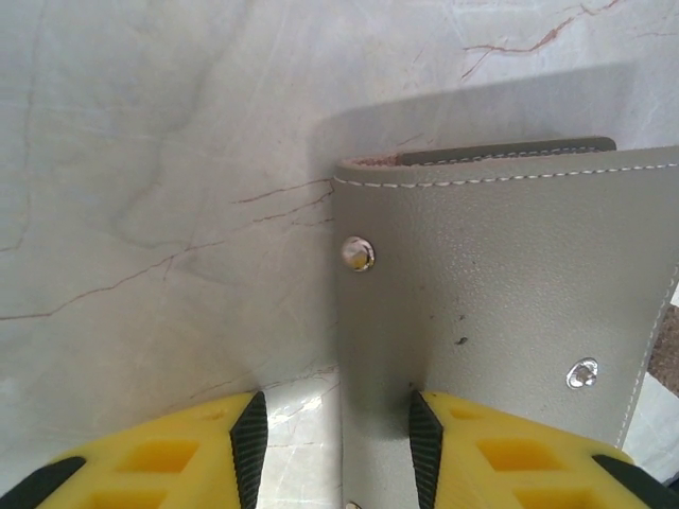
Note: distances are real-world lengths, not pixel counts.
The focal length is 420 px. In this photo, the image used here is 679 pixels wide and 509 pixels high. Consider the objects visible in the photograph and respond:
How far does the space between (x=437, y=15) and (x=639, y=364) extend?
0.104 m

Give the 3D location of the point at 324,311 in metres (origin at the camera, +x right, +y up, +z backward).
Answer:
(-0.002, -0.012, -0.090)

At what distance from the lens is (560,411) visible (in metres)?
0.111

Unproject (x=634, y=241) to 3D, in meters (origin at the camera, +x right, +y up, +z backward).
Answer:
(0.068, 0.003, -0.094)

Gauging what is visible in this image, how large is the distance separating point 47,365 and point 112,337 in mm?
11

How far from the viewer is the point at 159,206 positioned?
0.225 feet

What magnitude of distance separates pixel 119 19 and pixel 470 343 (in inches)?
3.37

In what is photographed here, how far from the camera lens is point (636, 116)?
11.1 cm

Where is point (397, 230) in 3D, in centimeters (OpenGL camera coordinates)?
(1.1, 0.4, -7.4)

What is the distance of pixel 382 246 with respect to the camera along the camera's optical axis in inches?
2.98

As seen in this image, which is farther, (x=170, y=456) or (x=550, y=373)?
(x=550, y=373)

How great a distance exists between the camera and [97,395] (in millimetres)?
75

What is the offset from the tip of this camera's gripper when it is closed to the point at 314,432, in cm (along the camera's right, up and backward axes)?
(-0.5, -0.8, -1.0)

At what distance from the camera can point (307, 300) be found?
87 millimetres

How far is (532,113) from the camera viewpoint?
95mm

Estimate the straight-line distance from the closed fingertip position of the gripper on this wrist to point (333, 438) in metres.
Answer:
0.018

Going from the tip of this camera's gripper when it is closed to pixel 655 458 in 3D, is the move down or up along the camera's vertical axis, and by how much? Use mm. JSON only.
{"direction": "down", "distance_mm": 71}

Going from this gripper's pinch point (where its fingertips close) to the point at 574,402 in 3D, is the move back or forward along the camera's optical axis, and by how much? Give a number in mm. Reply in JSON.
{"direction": "forward", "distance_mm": 18}

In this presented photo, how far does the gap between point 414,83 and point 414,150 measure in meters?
0.013

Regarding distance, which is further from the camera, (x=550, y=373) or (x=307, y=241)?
(x=550, y=373)

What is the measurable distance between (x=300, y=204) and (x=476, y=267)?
0.121 feet

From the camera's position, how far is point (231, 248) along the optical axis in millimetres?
76

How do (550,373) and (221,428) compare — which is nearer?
(221,428)

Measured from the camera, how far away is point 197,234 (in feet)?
0.239

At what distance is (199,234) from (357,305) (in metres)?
0.032
